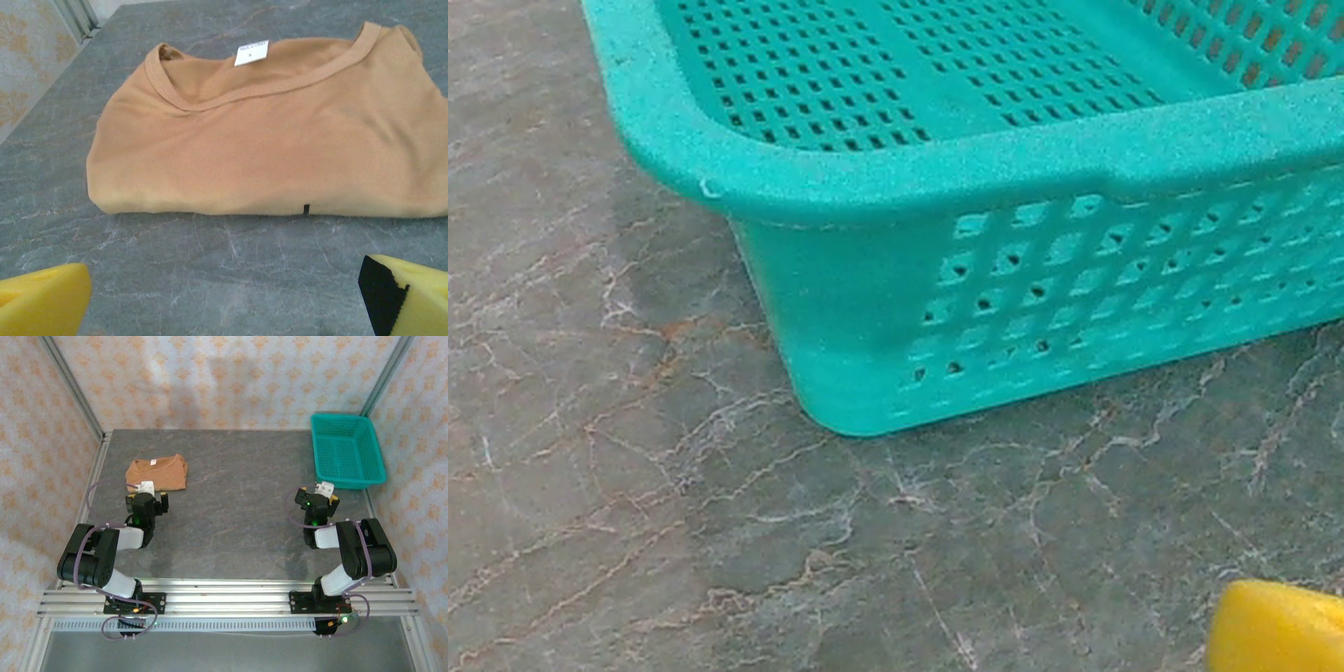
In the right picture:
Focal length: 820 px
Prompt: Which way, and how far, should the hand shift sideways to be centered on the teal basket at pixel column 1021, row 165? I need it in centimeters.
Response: 3.0 cm right, approximately.

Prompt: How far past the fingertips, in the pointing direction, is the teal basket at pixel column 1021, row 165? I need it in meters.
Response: 0.039 m forward.

